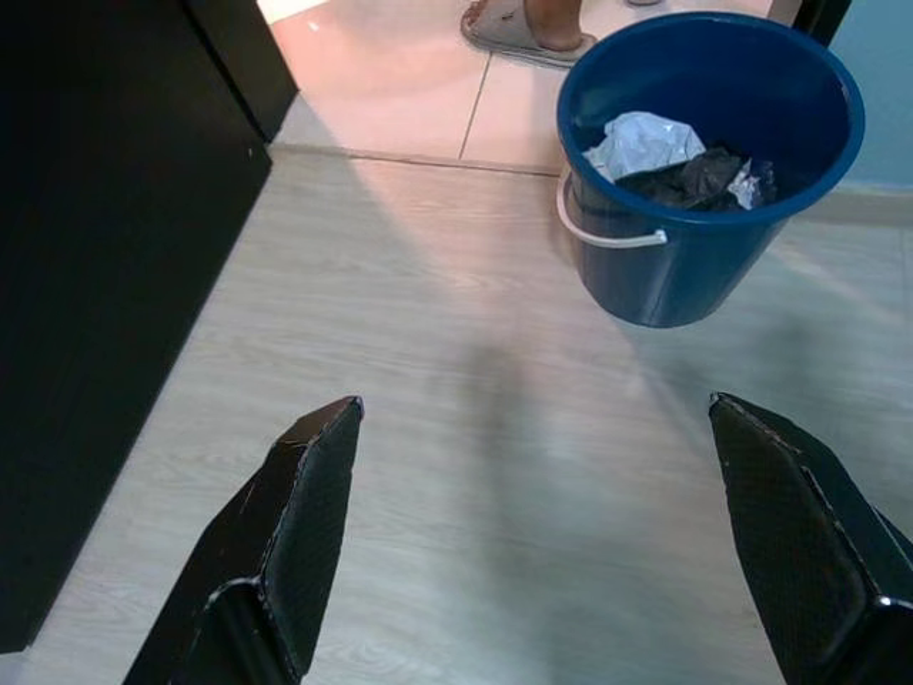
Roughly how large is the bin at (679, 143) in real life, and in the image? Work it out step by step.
Actual size ≈ 27.4 cm
Opposite edges: (587, 54), (774, 235)
Size in pixels = √((774 − 587)² + (235 − 54)²) = 260 px
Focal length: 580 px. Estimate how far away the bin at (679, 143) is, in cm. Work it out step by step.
Depth = focal length × actual size / size in pixels = 580 × 27.4 / 260 = 61.1 cm
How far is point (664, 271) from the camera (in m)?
0.626
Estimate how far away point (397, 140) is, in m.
0.961
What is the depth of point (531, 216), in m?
0.869
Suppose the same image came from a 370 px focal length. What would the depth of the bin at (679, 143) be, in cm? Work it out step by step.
Depth = focal length × actual size / size in pixels = 370 × 27.4 / 260 = 39.0 cm
